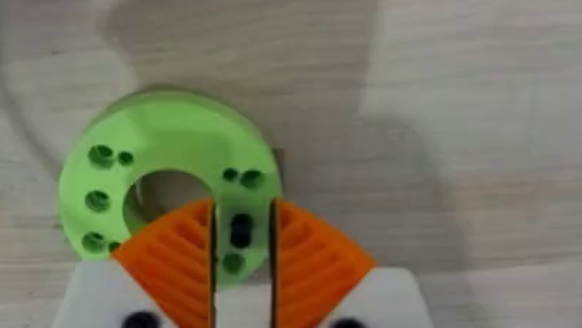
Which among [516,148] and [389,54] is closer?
[389,54]

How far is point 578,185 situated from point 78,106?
0.213 m

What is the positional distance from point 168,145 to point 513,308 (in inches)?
7.41

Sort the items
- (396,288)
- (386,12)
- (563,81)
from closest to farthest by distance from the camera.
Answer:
1. (396,288)
2. (386,12)
3. (563,81)

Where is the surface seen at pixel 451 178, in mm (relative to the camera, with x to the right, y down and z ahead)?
(68, 7, 235)

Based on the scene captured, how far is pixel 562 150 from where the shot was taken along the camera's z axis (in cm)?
23.5

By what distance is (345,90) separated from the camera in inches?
8.39

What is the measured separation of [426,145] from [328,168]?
41mm

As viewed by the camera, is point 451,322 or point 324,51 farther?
point 451,322

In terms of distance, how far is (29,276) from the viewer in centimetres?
23.0

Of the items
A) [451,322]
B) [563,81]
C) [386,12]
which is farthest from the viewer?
[451,322]

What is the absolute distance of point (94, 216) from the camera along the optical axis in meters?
0.208

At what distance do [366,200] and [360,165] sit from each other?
1.7 cm

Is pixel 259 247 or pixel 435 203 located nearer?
pixel 259 247

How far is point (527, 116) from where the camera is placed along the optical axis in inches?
8.95

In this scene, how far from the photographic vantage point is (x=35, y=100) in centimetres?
19.9

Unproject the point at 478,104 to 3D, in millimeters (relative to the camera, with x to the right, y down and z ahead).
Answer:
(74, -23, 223)

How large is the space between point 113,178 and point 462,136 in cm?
14.2

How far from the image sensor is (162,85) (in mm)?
203

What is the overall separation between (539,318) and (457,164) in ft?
0.334

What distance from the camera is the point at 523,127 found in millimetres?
229

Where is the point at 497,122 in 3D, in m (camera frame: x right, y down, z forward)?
(0.083, -0.017, 0.226)

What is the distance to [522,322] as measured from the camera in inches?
10.73
